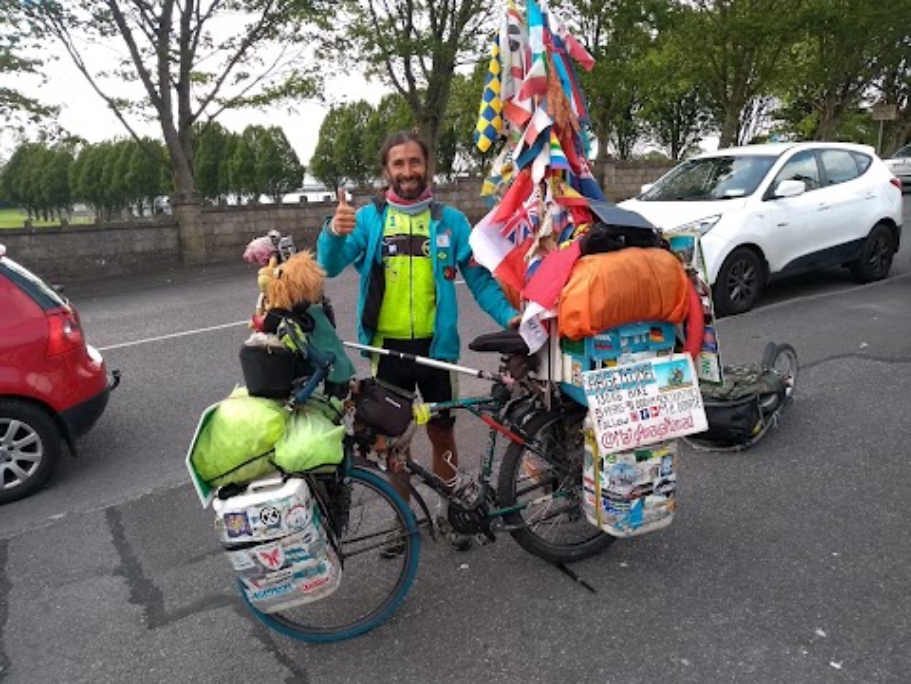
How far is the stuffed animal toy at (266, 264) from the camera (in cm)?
256.2
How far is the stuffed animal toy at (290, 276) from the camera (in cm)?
240.8
